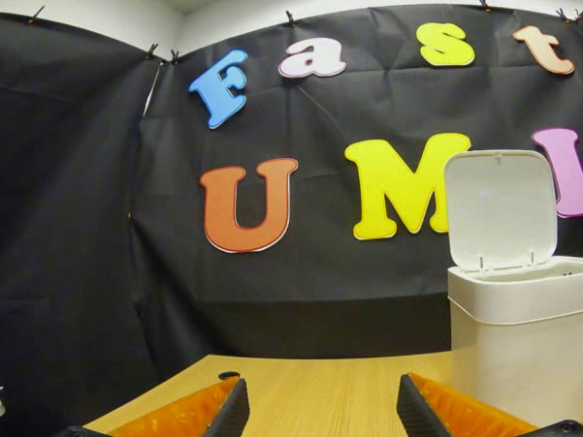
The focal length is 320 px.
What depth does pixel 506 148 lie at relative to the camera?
66.0 cm

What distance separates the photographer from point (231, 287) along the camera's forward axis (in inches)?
31.00

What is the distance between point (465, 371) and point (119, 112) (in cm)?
112.3

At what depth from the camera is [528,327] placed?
19.4cm

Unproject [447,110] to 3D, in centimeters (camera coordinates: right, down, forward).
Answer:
(42.3, -36.0, 74.6)

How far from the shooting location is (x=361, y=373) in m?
0.552

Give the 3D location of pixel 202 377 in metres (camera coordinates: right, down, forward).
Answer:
(-0.208, 0.386, 0.577)

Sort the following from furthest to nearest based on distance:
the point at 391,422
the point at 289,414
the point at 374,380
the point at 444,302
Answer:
the point at 444,302, the point at 374,380, the point at 289,414, the point at 391,422

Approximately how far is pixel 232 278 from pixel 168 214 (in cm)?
28.7

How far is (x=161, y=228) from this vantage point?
0.847 meters

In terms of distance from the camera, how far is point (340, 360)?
0.635 m

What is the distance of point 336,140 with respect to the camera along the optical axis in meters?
0.801

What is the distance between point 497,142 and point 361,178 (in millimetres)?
396

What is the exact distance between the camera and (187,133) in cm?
91.8

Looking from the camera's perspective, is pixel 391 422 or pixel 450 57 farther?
pixel 450 57

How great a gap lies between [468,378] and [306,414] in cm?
28.2

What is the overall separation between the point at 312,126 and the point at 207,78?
45.1cm

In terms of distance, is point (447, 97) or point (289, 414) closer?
point (289, 414)

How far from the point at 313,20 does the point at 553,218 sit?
103.5cm

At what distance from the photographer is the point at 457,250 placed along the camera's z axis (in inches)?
15.11

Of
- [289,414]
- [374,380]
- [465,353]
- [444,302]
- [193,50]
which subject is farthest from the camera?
[193,50]

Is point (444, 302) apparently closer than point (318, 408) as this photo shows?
No

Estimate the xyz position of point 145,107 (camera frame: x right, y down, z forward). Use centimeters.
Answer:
(-51.5, -45.6, 94.2)
